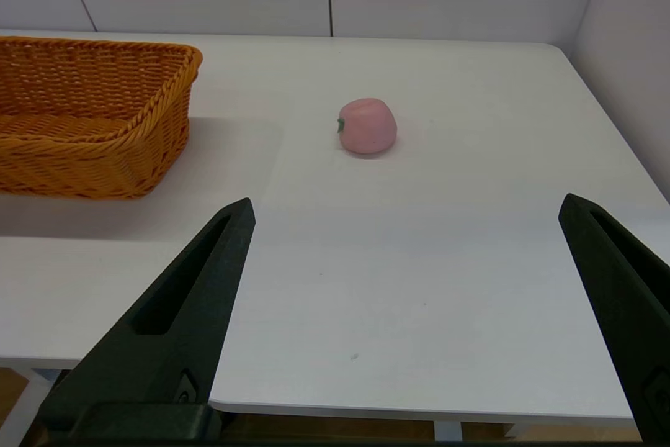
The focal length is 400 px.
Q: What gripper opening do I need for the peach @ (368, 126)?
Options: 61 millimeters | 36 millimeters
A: 61 millimeters
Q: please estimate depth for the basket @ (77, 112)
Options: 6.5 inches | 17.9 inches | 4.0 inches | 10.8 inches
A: 17.9 inches
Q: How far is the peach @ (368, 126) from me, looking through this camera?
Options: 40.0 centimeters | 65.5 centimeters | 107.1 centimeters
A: 40.0 centimeters
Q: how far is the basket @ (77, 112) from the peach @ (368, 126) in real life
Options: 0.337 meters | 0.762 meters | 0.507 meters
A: 0.337 meters
